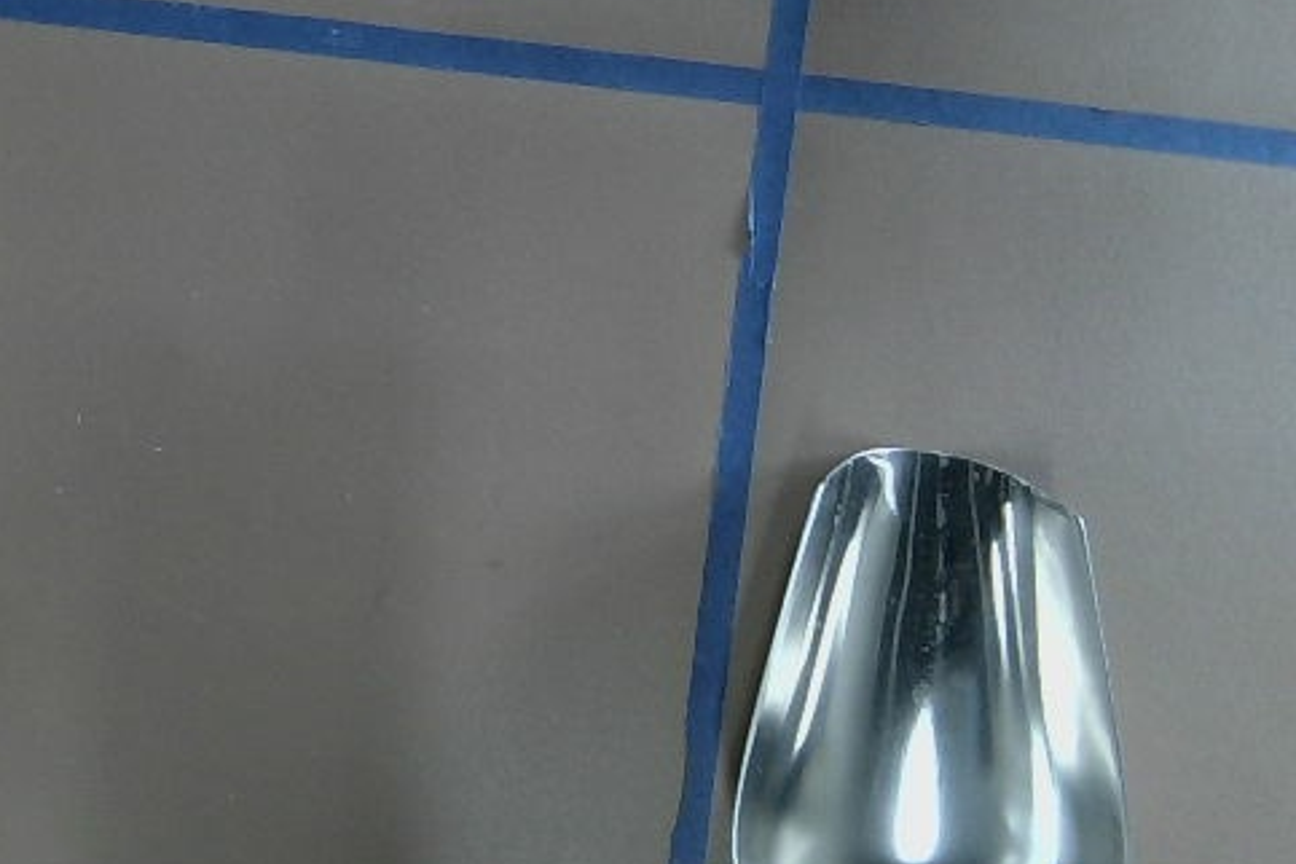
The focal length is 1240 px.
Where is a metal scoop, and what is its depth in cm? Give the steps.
Position in the image: (932, 752)
Endpoints: (741, 760), (1120, 760)
Apparent span = 1120 − 741 = 379 px
Real span ≈ 9.7 cm
Distance from the camera = focal length × real span / apparent span = 1240 × 9.7 / 379 = 31.7 cm
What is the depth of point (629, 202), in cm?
33.6
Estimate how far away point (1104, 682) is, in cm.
32.2
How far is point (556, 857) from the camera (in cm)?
33.9
